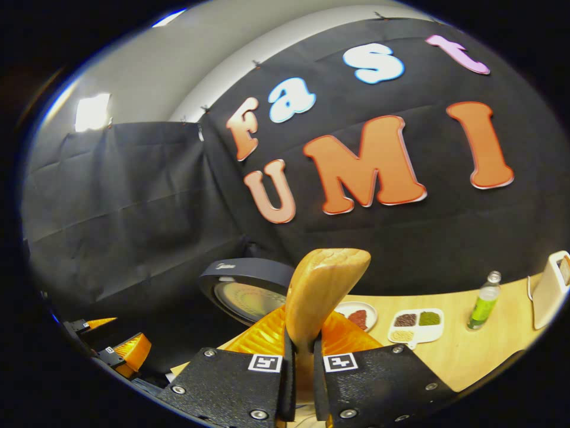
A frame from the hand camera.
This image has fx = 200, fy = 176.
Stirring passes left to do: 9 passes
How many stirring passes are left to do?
9 passes

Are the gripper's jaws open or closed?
The gripper is closed on a wooden object.

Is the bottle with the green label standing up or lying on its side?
The bottle is standing upright.

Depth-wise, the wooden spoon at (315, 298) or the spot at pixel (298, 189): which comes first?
The wooden spoon at (315, 298).

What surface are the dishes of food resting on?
A light wood-coloured table

